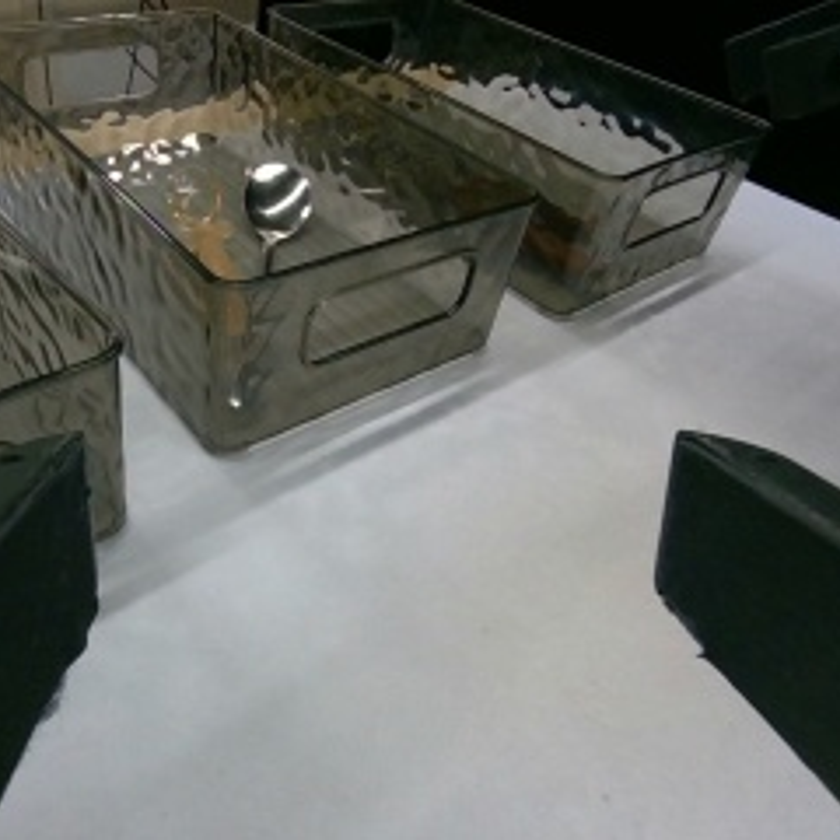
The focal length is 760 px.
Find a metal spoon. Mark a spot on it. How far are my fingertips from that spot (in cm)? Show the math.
Where the fingertips would meet: pixel (382, 471), depth ≈ 11.4 cm
Metal spoon: pixel (278, 201), depth ≈ 38.7 cm
Forward = object depth − fingertip depth = 38.7 − 11.4 = 27.3 cm
Right of the fingertips ≈ -3.0 cm
Down from the fingertips ≈ -11.9 cm
Total distance = √(forward² + right² + down²) = √(27.3² + (-3.0)² + (-11.9)²) = 29.9 cm
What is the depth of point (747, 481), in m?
0.080
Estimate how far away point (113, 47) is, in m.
0.424
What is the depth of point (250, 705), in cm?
21.3
